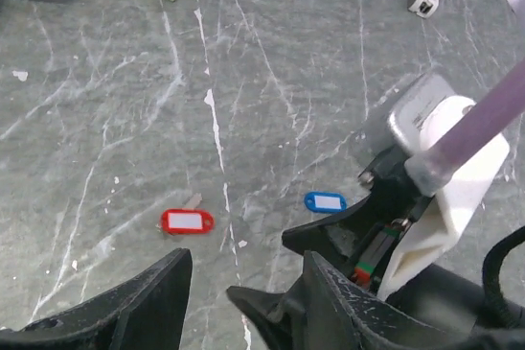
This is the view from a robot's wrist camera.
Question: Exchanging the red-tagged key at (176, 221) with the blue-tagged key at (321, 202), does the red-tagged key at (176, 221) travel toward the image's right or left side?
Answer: right

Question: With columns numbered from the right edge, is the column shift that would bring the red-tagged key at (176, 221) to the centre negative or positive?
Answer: negative

